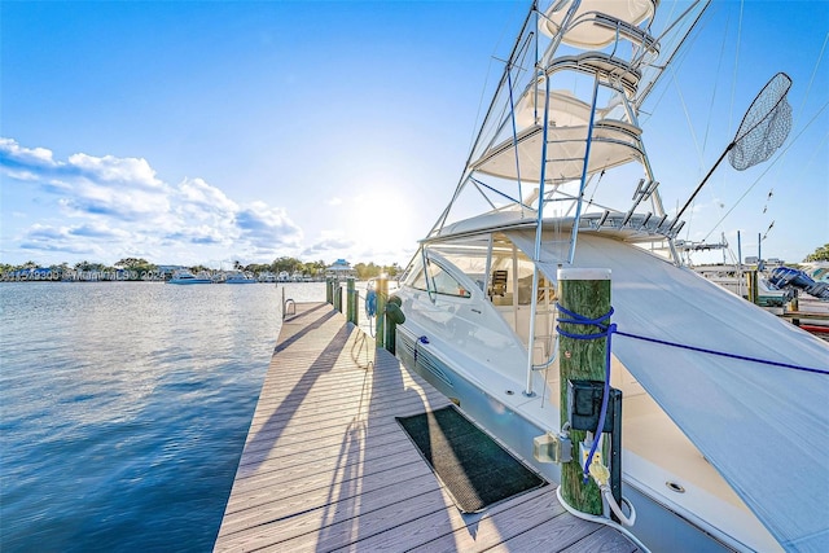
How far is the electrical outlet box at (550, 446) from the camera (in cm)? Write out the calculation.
Endpoints: (533, 446), (572, 446)
True size ≈ 20.8 cm
Size in the image = 572 - 533 = 39 px
Focal length ≈ 350 px
Depth = focal length · true size / size in the image = 350 · 20.8 / 39 = 186.7 cm
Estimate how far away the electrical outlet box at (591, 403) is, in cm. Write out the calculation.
Endpoints: (567, 406), (621, 406)
True size ≈ 26.8 cm
Size in the image = 621 - 567 = 54 px
Depth = focal length · true size / size in the image = 350 · 26.8 / 54 = 173.7 cm
